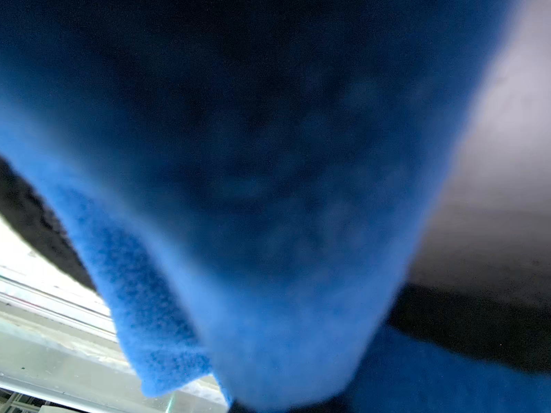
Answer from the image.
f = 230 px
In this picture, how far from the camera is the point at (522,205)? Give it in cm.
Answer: 5.2
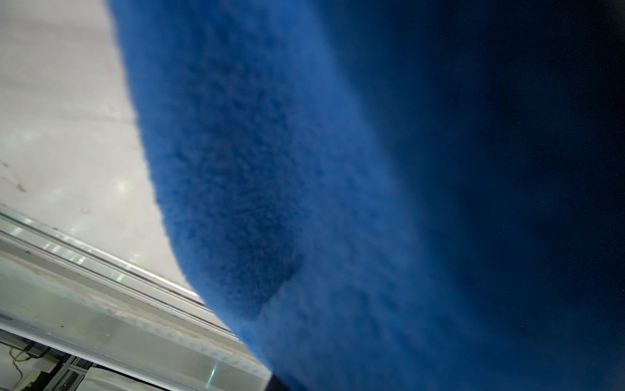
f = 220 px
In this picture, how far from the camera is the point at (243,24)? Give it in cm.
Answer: 6.3
